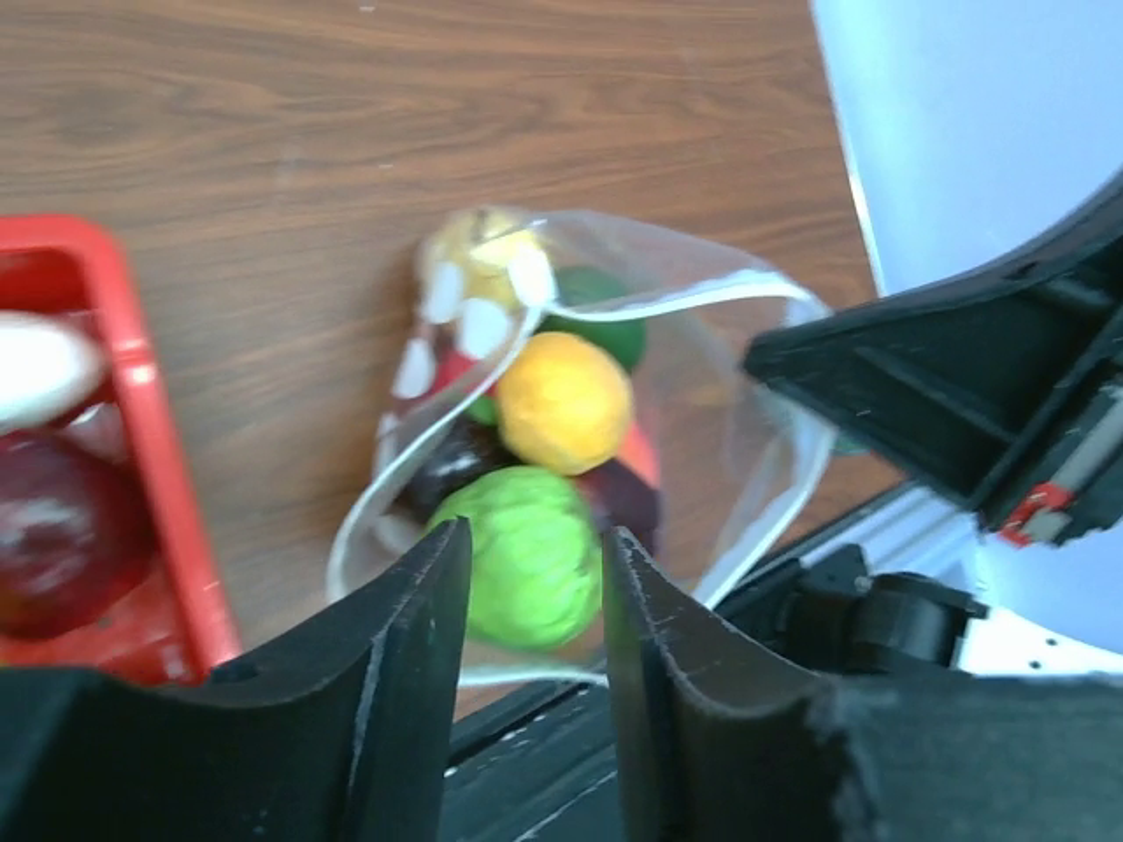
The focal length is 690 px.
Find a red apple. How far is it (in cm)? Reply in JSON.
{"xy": [76, 525], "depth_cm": 25.9}
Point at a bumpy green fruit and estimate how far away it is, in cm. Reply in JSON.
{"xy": [536, 544], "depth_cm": 24.4}
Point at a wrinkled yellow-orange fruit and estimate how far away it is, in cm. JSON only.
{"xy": [564, 395], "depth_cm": 28.8}
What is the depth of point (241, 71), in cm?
37.3
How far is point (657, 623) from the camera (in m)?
0.089
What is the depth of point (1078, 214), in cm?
18.8
